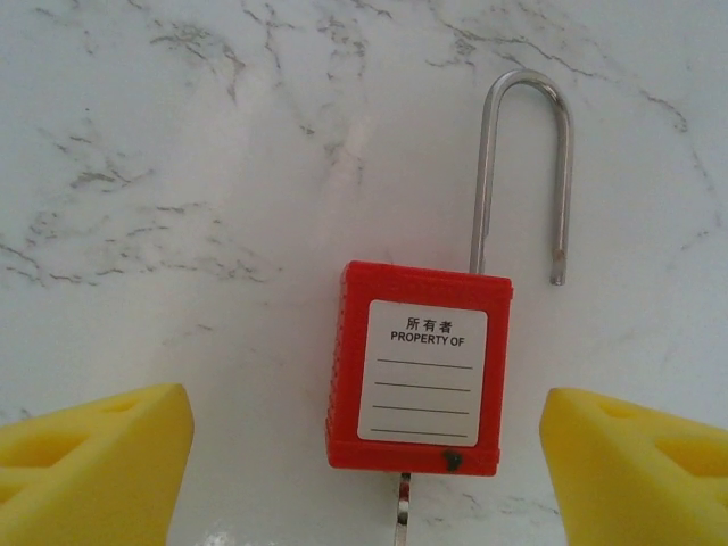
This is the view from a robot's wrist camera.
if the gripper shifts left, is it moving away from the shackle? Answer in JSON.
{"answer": true}
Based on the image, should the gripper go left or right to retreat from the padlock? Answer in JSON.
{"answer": "left"}
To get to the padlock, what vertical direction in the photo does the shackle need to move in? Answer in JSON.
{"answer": "down"}
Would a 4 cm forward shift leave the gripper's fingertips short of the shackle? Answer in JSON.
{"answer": true}
